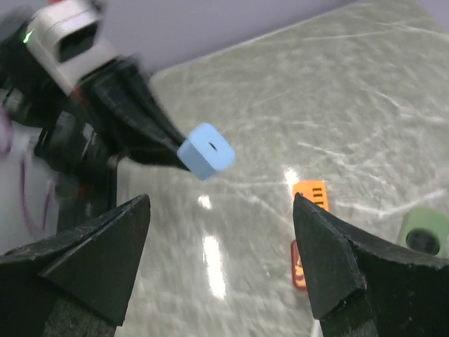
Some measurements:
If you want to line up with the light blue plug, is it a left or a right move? left
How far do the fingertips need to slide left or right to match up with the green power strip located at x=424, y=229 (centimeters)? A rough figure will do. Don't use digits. twenty-six centimetres right
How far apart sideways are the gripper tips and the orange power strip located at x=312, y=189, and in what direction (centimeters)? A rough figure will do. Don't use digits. thirteen centimetres right
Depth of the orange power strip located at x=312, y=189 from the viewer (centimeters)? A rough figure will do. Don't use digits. forty-two centimetres
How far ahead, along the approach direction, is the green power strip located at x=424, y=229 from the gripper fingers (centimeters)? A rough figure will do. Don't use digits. eight centimetres
